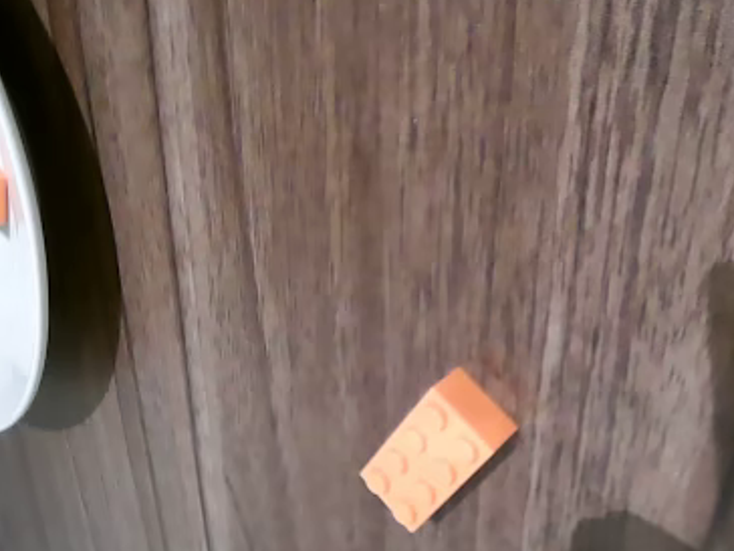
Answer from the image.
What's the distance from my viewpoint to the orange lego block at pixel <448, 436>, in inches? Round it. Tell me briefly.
The orange lego block at pixel <448, 436> lies at roughly 5 in from the camera.
